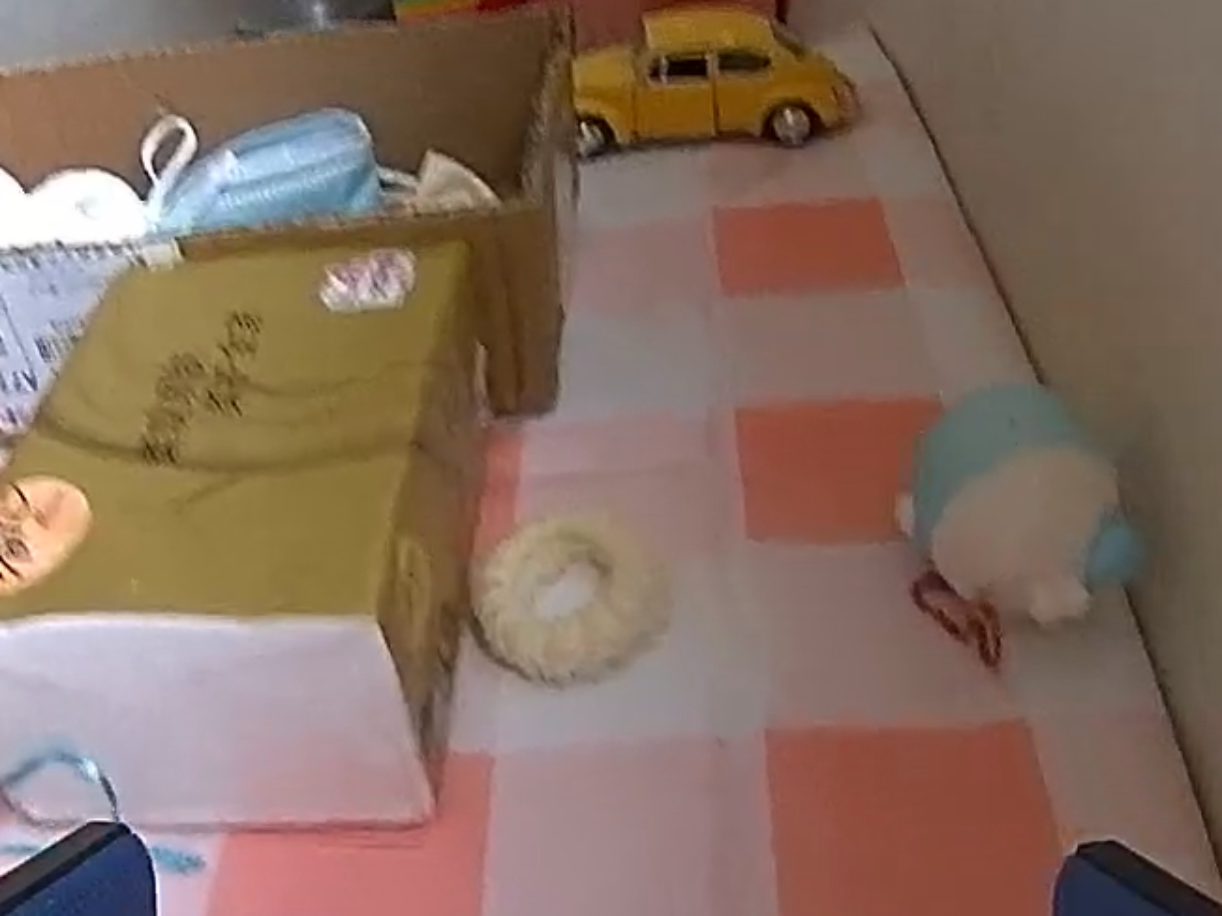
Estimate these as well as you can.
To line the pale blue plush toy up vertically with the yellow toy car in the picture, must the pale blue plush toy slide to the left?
Yes.

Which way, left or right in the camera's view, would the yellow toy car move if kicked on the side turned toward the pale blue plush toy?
Left.

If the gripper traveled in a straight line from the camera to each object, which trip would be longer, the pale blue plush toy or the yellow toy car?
The yellow toy car.

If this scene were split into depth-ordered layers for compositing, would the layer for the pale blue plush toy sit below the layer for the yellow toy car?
No.

